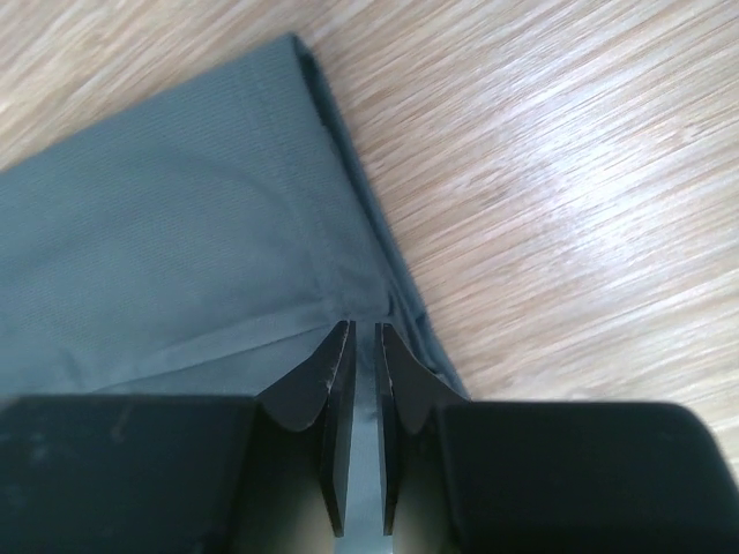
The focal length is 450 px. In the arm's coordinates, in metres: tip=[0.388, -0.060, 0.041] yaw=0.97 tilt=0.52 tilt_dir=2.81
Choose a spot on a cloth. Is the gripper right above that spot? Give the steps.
Cloth: pixel (188, 242)
Going straight down, the gripper lands at: (372, 303)
Gap right in the image: about -0.071 m
Gap up in the image: about 0.020 m
Image right, in the arm's axes = (cos(yaw), sin(yaw)) = (cos(0.97), sin(0.97)) = (0.565, 0.825)
Image up, in the arm's axes = (-sin(yaw), cos(yaw)) = (-0.825, 0.565)
Move = gap right * image right + gap up * image up = -0.071 * (0.565, 0.825) + 0.020 * (-0.825, 0.565) = (-0.057, -0.047) m
Goal = tip + move = (0.388, -0.060) + (-0.057, -0.047) = (0.331, -0.107) m
Length of the move = sqrt((-0.057)^2 + (-0.047)^2) = 0.074 m
Lined up (within 0.02 m)? 0.074 >= 0.02, so no
